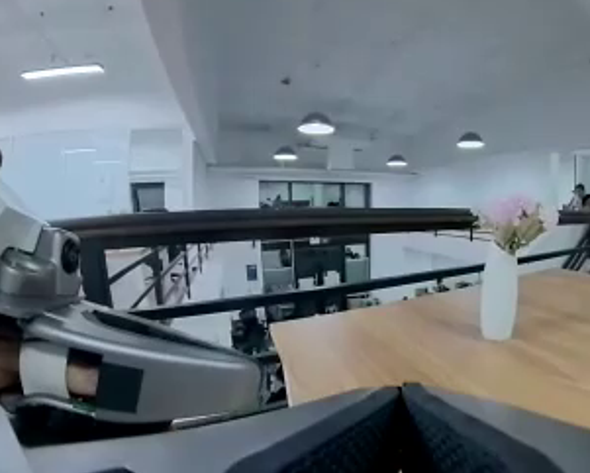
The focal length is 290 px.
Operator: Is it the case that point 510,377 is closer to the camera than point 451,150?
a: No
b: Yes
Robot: b
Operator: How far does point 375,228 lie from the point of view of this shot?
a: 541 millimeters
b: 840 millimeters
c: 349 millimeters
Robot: b
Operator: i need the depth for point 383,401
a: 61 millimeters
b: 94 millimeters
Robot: b
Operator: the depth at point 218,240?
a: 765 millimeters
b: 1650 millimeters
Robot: a
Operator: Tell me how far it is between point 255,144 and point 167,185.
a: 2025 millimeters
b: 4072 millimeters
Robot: a
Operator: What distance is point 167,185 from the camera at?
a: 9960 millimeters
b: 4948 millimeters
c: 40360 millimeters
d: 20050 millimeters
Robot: b
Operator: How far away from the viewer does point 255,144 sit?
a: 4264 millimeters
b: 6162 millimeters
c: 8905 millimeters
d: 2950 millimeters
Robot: b
